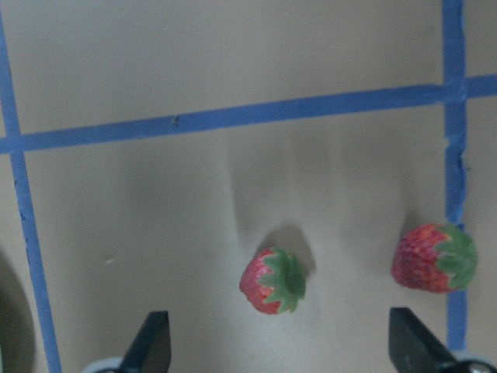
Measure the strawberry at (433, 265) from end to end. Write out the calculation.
Physical span ~ 2.9 cm
Edges: (429, 290), (441, 225)
Span in the image = sqrt((441 - 429)**2 + (290 - 225)**2) = 66 px
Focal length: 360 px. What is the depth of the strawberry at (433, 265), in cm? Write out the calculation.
Distance from the camera = focal length * physical span / span in the image = 360 * 2.9 / 66 = 15.8 cm
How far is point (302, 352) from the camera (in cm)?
19.7
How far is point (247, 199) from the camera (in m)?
0.19
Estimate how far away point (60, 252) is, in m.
0.21
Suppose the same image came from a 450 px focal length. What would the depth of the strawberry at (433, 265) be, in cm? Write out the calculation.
Distance from the camera = focal length * physical span / span in the image = 450 * 2.9 / 66 = 19.8 cm
